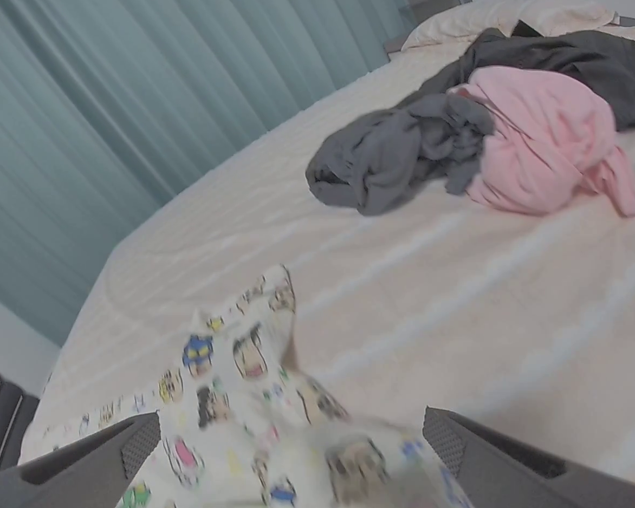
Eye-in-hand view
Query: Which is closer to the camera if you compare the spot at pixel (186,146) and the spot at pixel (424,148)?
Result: The spot at pixel (424,148)
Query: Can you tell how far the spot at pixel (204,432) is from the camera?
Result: 20.9 cm
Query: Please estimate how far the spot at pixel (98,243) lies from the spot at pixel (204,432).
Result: 166.4 cm
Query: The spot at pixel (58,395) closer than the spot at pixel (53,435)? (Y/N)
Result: N
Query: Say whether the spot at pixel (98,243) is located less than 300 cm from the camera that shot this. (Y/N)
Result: Y
